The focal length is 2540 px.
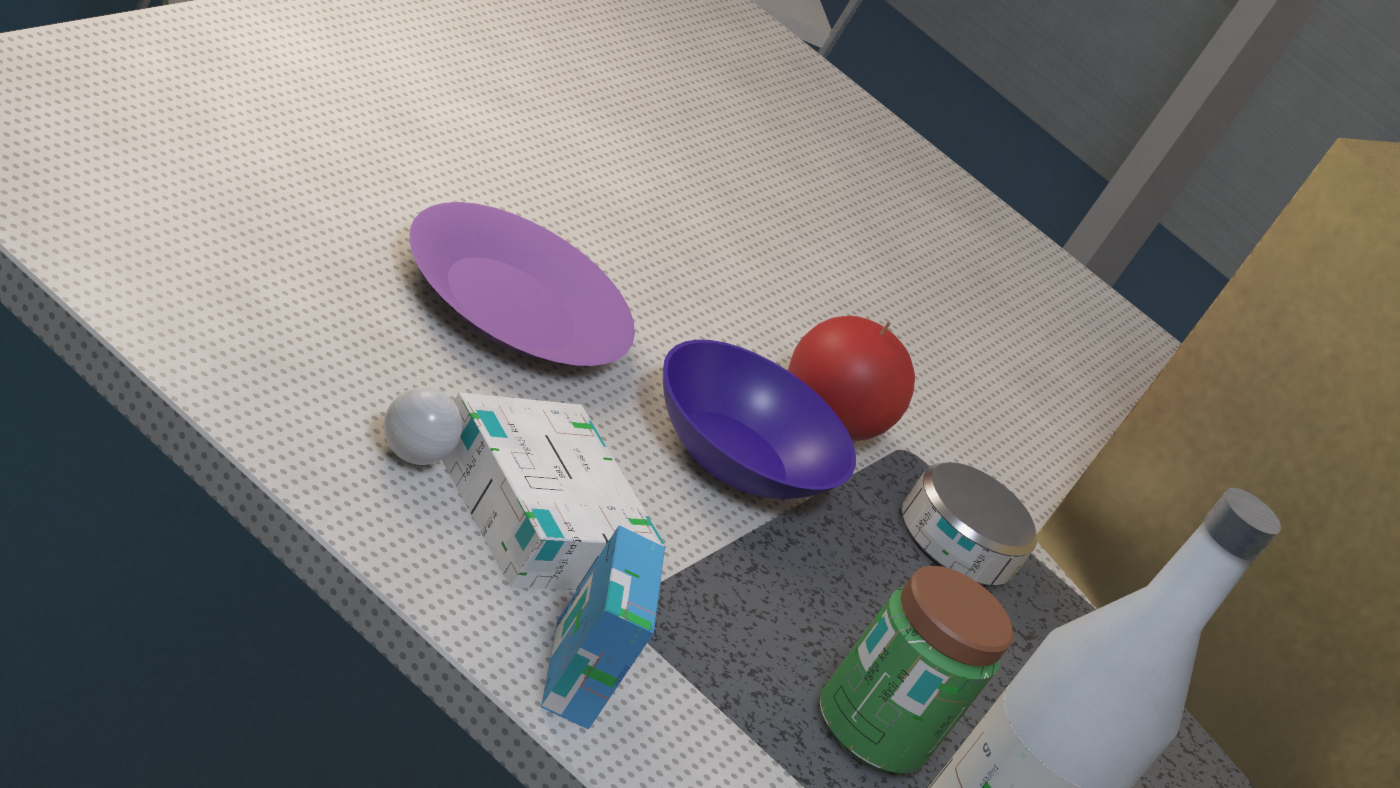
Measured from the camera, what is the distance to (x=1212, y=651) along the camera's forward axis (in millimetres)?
1601

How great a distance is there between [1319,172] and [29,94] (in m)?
0.772

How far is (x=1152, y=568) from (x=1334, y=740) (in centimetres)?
16.1

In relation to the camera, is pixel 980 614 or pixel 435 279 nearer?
pixel 980 614

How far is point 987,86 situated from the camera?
14.977ft

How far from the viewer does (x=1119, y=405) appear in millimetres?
1921

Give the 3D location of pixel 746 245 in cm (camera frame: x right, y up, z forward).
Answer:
(3.3, 10.6, 181.4)

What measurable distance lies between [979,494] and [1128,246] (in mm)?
1859

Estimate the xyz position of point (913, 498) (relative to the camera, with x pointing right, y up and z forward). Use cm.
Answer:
(13.5, -6.6, 161.1)

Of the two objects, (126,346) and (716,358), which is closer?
(126,346)

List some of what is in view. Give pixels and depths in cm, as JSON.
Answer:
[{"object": "ball", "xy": [422, 425], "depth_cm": 137.2}, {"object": "jar", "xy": [916, 670], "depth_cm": 135.4}]

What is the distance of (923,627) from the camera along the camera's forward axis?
1349mm

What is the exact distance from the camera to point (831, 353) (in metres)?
1.616

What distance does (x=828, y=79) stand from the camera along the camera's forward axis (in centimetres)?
213.3

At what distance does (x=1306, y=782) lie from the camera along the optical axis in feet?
5.115

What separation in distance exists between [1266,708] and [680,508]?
1.285 ft

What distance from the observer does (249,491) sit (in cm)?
132.2

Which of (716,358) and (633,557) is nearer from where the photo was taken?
(633,557)
